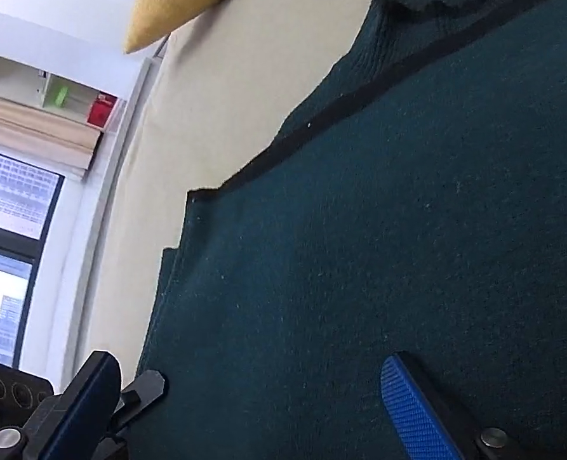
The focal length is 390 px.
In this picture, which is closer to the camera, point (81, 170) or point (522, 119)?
point (522, 119)

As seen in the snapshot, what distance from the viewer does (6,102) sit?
2.038 m

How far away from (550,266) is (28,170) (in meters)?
2.990

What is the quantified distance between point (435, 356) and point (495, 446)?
0.053 m

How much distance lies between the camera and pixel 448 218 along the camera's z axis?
0.482 feet

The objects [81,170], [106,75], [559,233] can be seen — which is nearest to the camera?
[559,233]

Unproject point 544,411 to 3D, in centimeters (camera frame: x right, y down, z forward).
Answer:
(8.2, 5.3, 9.1)

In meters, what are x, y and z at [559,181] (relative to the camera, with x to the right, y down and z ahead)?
(0.098, -0.019, 0.114)

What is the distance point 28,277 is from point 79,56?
145.8 cm

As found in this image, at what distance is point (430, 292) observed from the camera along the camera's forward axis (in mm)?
145

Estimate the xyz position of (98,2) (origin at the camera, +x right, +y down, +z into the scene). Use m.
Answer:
(-0.978, -1.282, 1.720)

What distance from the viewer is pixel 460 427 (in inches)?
3.48

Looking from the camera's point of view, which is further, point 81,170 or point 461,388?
point 81,170

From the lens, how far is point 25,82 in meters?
2.173

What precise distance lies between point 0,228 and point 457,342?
2797 millimetres

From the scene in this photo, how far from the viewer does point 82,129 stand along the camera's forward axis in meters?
2.337

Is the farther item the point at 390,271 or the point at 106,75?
the point at 106,75

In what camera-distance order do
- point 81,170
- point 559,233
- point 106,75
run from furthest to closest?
1. point 81,170
2. point 106,75
3. point 559,233

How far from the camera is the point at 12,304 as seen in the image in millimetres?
2081

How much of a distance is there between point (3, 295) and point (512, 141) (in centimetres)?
274.2

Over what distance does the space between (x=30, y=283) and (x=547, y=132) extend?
8.980 ft

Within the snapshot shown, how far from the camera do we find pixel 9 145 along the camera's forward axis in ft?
6.853

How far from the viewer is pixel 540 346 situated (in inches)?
4.00
